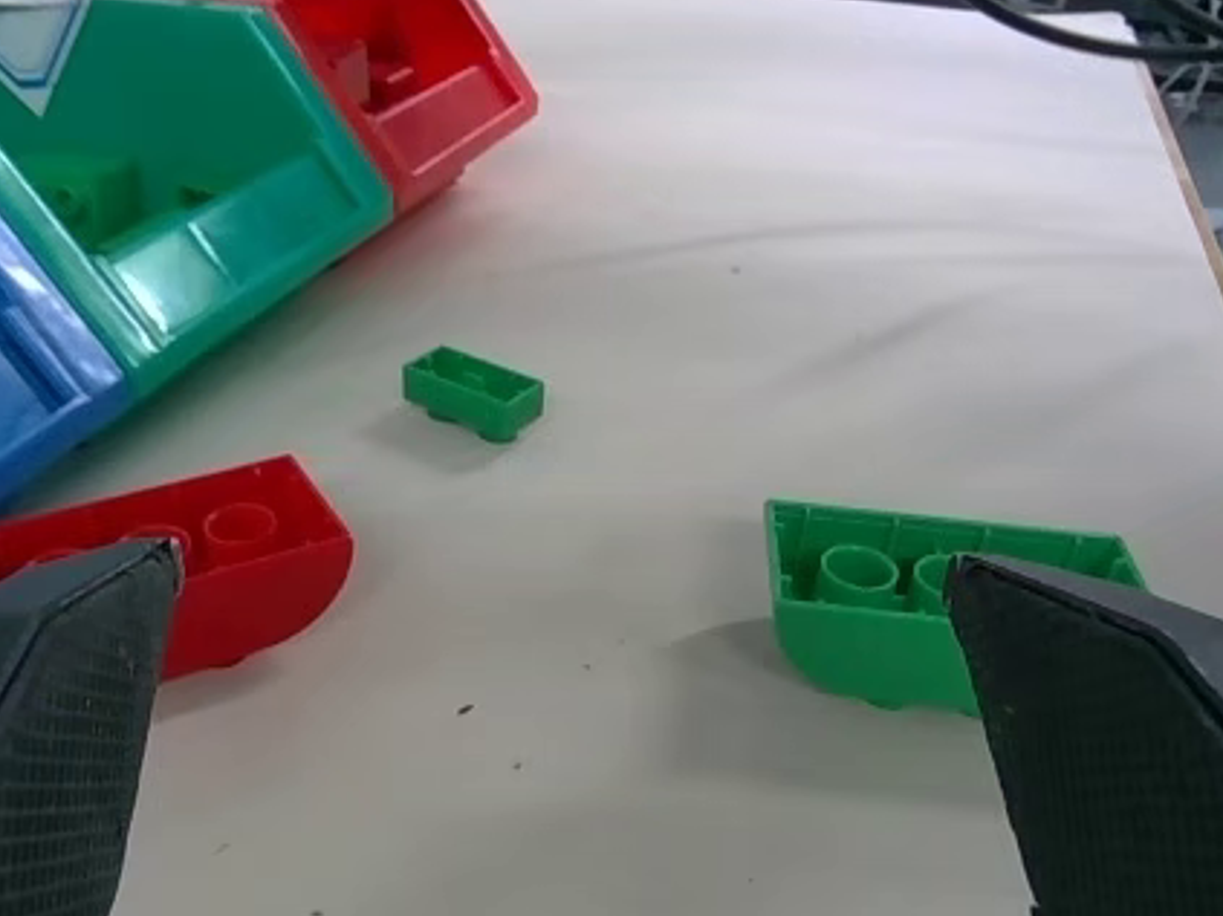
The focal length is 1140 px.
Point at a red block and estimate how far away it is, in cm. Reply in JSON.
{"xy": [264, 544], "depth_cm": 19.6}
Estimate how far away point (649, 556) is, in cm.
23.1
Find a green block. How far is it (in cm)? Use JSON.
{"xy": [495, 400], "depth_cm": 27.4}
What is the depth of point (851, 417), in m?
0.278
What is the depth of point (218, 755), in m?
0.186
